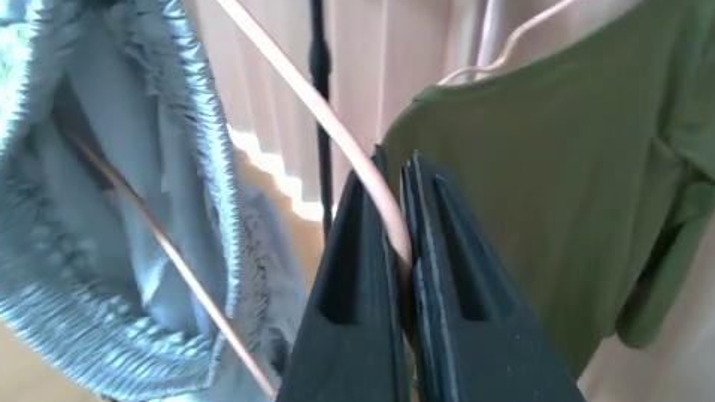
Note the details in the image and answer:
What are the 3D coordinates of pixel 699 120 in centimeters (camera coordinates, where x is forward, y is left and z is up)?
(46.2, -33.4, 7.9)

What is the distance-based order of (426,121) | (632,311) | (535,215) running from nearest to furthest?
(426,121) → (535,215) → (632,311)

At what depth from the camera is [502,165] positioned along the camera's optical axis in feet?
1.337

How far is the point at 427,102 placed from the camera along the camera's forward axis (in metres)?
0.337

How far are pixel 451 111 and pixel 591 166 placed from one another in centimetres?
19.7

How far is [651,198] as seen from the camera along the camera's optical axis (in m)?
0.525

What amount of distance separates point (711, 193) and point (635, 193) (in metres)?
0.091

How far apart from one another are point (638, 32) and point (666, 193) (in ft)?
0.747

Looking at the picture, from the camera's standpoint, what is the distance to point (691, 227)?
586 millimetres

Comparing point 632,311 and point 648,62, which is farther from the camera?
point 632,311

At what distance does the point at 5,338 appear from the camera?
133.3 centimetres

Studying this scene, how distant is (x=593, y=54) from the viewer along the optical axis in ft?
1.241

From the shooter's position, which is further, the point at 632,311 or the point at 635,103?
the point at 632,311

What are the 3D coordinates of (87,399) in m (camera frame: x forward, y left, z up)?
(1.200, 0.672, -0.494)

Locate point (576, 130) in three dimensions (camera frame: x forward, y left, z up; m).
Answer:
(0.424, -0.195, 0.063)

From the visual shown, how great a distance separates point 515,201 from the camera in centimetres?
44.9

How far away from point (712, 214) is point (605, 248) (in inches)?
5.77

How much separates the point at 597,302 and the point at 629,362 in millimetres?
321

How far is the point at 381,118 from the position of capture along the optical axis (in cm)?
102.0

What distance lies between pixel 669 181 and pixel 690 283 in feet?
0.812

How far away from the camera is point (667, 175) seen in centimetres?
51.1

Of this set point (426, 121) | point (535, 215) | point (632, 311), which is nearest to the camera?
point (426, 121)

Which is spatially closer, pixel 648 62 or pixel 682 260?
pixel 648 62
